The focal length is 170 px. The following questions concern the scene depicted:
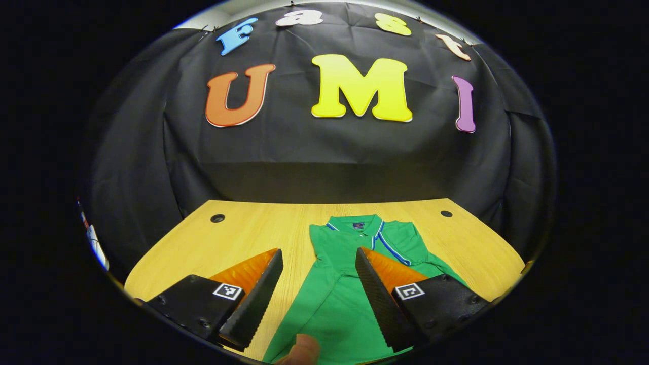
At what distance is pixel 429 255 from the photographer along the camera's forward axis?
0.29 m

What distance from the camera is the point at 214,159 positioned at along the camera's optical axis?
513 mm

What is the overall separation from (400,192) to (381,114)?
1.097ft

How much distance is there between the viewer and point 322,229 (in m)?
0.44

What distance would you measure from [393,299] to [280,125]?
1.823ft

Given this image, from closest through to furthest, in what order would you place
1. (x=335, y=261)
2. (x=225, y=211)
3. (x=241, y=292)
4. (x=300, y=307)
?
(x=241, y=292) < (x=300, y=307) < (x=335, y=261) < (x=225, y=211)

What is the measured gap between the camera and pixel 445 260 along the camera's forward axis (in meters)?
0.27

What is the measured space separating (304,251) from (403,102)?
1.957 ft

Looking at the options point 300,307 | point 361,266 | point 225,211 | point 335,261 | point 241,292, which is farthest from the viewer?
point 225,211

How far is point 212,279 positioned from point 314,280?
231mm

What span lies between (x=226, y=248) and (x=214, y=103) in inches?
22.95

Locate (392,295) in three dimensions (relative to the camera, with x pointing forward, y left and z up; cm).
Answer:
(6.7, -4.0, -7.2)

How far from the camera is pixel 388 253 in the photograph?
1.080 feet

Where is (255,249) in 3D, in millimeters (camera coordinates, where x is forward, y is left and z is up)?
(343, 163, -173)

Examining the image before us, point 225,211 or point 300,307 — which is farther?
point 225,211

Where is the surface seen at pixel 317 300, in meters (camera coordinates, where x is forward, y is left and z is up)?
(0.205, 0.008, -0.214)

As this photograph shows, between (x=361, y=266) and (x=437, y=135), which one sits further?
(x=437, y=135)

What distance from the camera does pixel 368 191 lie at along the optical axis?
1.904 ft

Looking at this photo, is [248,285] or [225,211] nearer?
[248,285]

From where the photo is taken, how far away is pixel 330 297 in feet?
0.70

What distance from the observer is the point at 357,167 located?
532 mm

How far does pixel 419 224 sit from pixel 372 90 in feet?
1.71

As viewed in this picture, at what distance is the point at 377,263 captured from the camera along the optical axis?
0.11 meters
